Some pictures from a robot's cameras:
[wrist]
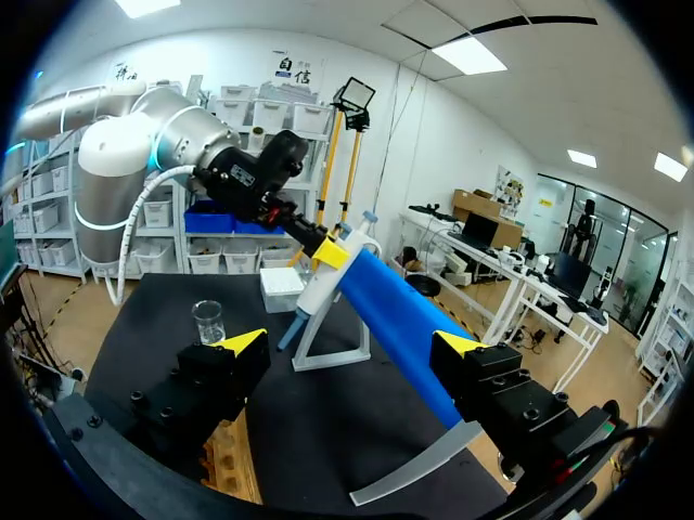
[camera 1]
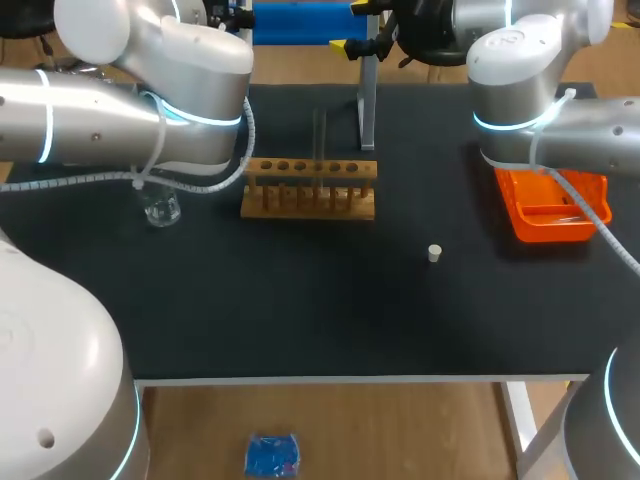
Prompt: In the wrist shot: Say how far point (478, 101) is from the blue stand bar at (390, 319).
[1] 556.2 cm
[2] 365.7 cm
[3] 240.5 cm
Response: 2

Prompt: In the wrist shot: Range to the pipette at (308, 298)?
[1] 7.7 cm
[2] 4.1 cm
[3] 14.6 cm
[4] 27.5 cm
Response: 4

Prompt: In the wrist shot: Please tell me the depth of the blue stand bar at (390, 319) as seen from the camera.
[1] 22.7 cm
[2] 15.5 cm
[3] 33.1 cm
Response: 1

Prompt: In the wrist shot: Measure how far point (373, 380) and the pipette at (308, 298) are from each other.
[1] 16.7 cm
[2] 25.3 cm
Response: 2

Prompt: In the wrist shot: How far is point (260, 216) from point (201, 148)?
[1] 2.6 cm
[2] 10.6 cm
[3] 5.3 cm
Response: 2

